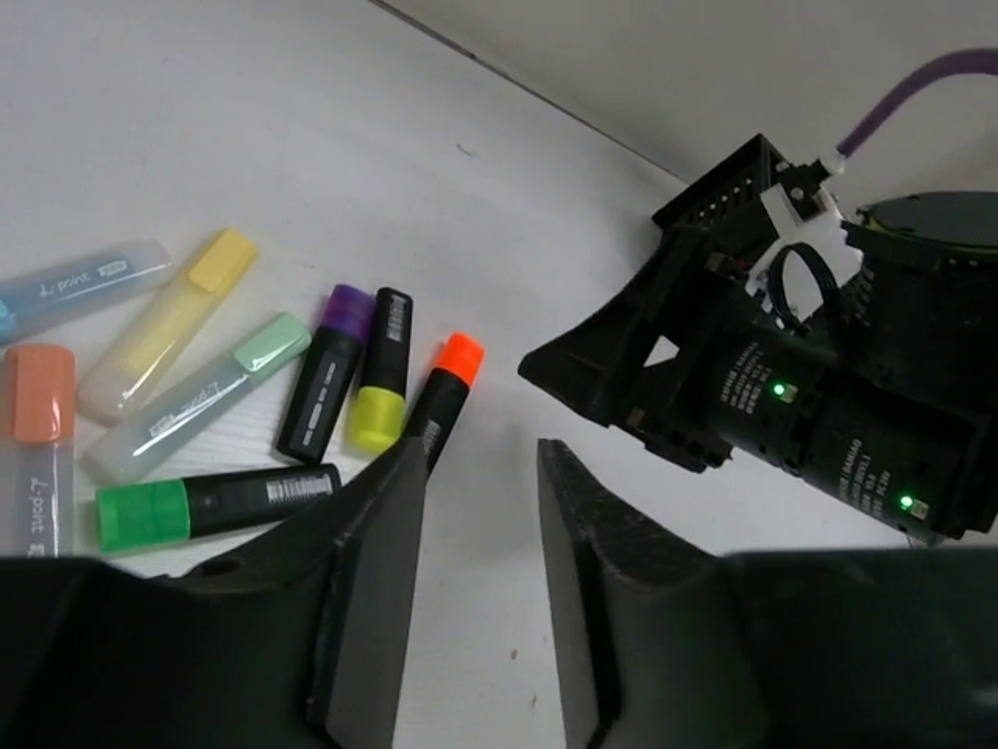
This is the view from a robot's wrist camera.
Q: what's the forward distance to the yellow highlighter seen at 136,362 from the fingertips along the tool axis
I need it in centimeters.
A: about 10cm
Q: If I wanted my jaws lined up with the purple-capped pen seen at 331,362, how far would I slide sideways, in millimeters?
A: left: 86mm
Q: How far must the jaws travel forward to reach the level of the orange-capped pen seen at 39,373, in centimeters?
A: about 8cm
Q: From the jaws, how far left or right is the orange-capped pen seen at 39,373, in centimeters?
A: left: 18cm
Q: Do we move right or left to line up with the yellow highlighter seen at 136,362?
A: left
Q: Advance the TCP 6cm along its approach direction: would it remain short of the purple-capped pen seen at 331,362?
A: yes
